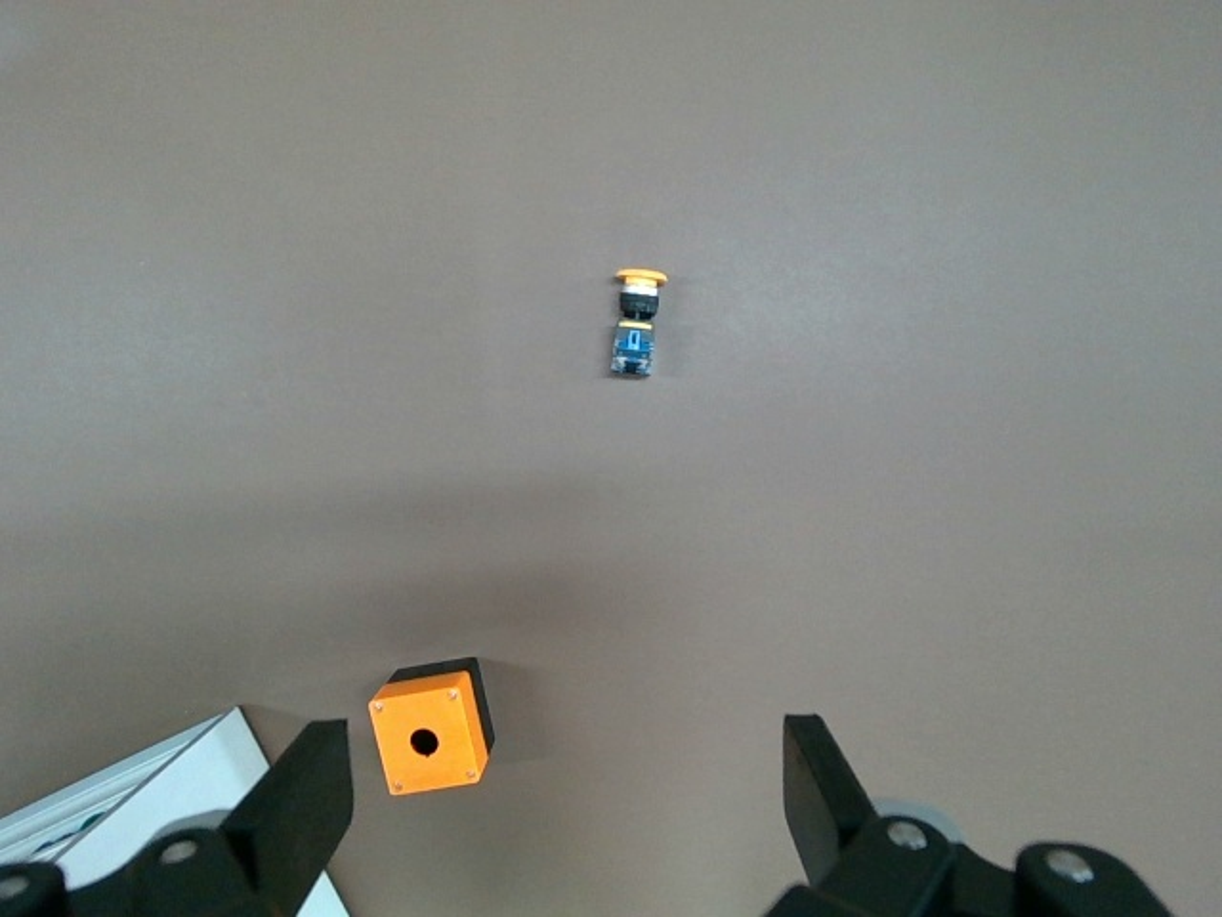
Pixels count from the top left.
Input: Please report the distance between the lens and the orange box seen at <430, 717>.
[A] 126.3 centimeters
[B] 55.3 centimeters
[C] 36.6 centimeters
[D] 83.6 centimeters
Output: B
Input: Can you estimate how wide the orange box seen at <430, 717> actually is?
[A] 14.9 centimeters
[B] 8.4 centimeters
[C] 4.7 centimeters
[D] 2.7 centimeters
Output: B
